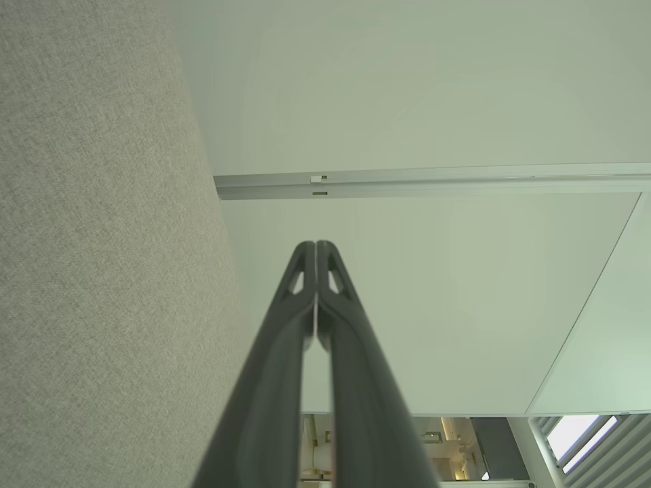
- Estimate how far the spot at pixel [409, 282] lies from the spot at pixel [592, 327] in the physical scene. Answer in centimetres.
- 49.6 cm
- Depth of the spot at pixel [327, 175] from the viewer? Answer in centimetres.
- 67.5 cm
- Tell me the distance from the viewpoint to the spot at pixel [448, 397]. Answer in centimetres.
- 105.7 cm
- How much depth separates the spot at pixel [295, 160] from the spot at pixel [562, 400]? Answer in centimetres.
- 37.8 cm
